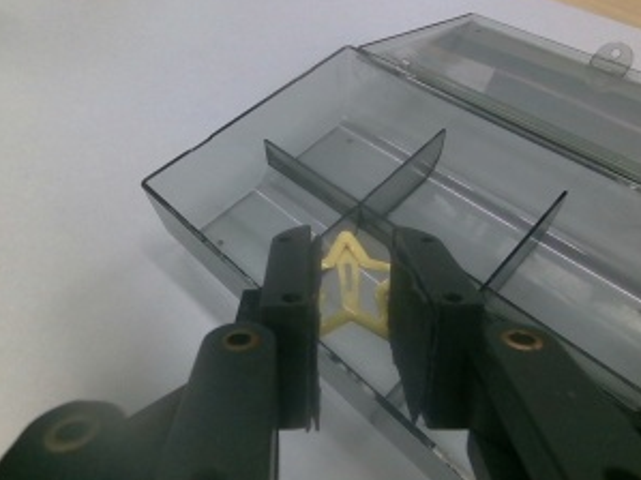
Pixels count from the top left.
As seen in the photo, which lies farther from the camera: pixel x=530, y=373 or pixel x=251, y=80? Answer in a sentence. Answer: Pixel x=251, y=80 is deeper.
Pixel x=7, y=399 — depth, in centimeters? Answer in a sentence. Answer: I'd estimate 17.9 centimetres.
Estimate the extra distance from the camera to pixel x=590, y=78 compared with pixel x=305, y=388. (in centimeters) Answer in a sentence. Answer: I'd say 18.7 centimetres.
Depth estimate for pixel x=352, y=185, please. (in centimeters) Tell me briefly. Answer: 23.0 centimetres, roughly.
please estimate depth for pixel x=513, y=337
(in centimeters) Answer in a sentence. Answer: It's about 7.1 centimetres away.
